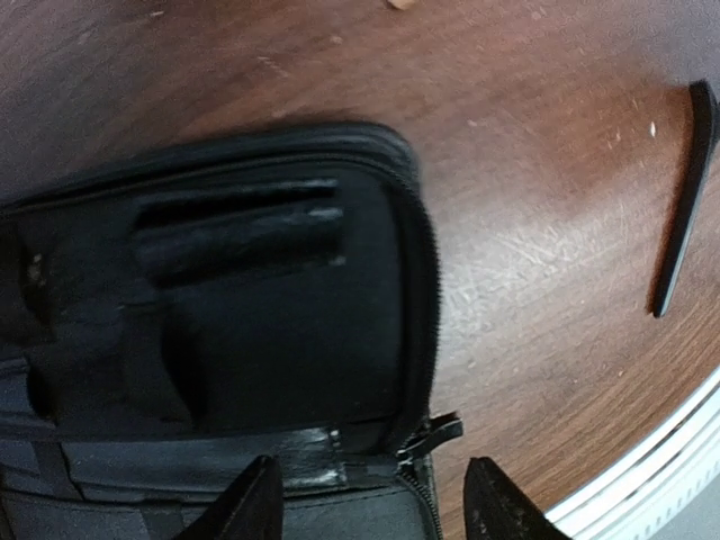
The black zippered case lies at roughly 4.2 inches from the camera.
